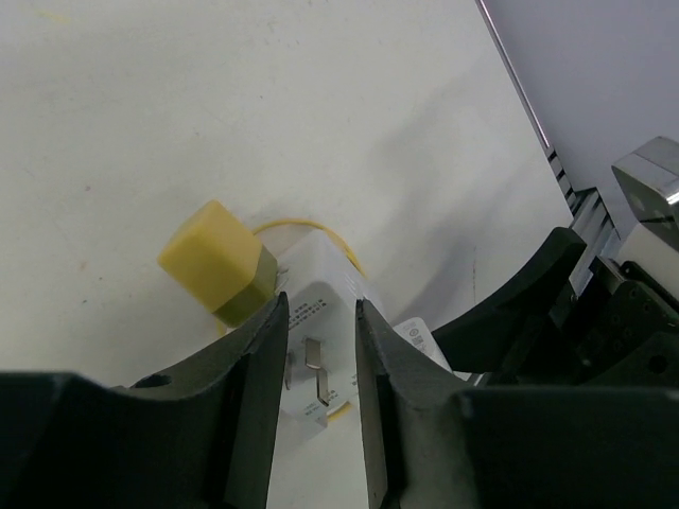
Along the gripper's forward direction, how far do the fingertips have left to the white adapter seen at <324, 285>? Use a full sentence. Depth-wise, along the approach, the white adapter seen at <324, 285> lies in front of the fingers by 21 mm.
